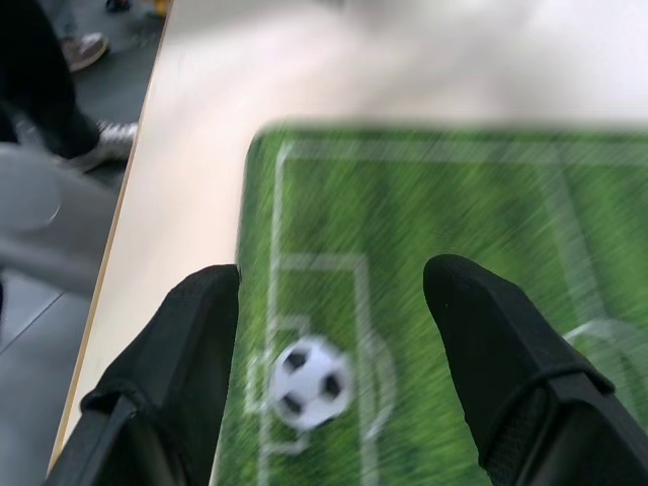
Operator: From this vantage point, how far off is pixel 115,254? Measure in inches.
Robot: Somewhere near 5.7 inches.
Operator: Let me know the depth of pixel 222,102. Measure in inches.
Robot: About 7.1 inches.
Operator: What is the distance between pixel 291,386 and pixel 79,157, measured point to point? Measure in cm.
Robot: Around 106.5 centimetres.
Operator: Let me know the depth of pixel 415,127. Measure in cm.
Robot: Estimated at 17.2 centimetres.
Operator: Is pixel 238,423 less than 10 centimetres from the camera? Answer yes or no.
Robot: no
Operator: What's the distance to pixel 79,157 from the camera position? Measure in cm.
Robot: It's 98.2 centimetres away.
